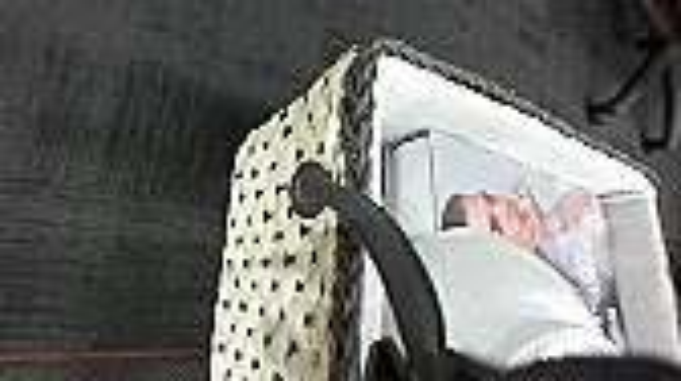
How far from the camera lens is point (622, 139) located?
47.61 inches

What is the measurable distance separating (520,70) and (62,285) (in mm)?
995

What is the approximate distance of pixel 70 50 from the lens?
1.359 ft

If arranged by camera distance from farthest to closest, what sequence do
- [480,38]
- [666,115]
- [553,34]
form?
[666,115] > [553,34] > [480,38]

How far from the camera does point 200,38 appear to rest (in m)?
0.49

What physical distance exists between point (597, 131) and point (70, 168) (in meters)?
1.33

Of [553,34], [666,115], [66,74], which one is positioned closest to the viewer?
[66,74]

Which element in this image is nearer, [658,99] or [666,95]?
[666,95]

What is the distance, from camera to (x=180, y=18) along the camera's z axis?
478mm

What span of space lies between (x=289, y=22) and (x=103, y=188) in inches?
14.07

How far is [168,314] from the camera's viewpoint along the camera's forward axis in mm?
464

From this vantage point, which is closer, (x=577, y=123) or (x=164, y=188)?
(x=164, y=188)

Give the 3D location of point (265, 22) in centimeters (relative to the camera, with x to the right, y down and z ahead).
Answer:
(-10.5, -26.6, 53.9)

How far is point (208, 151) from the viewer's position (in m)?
0.49

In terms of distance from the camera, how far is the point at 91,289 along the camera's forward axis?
1.380 feet

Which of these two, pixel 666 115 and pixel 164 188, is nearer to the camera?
pixel 164 188

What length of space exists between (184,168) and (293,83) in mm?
213

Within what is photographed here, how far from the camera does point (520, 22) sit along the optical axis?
890 mm

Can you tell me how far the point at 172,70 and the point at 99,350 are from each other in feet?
1.17

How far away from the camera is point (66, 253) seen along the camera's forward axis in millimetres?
409

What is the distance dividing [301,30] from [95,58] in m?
0.29

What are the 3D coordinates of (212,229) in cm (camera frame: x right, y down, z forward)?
(-16.8, 3.9, 49.5)

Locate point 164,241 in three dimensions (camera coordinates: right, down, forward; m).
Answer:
(-0.219, 0.052, 0.463)
